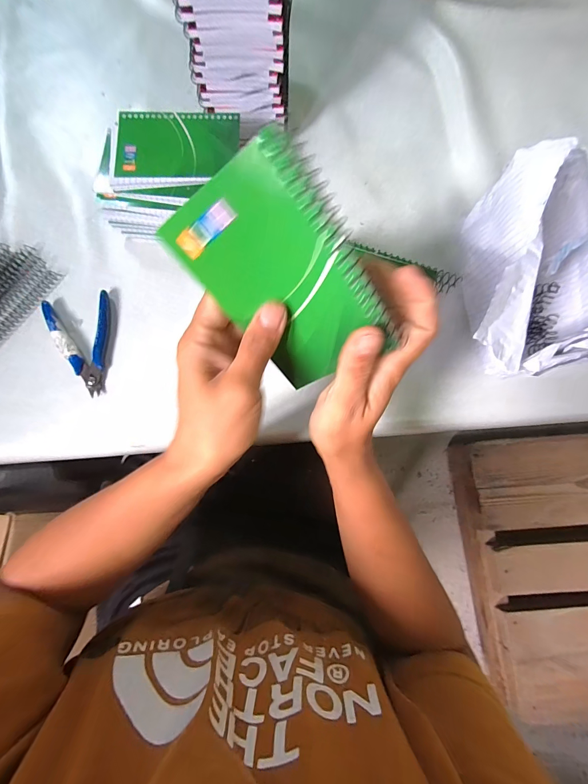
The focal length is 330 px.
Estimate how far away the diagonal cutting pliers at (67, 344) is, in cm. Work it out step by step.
Opposite edges: (101, 290), (100, 393)
Actual size parallel to the image plane ~ 11.1 cm
Apparent size = sqrt((101 - 100)**2 + (393 - 290)**2) = 103 px
Depth = focal length * actual size / apparent size = 330 * 11.1 / 103 = 35.6 cm
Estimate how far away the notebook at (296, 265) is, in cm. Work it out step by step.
Opposite edges: (230, 160), (395, 347)
Actual size parallel to the image plane ~ 14.3 cm
Apparent size = sqrt((395 - 230)**2 + (347 - 160)**2) = 249 px
Depth = focal length * actual size / apparent size = 330 * 14.3 / 249 = 19.0 cm
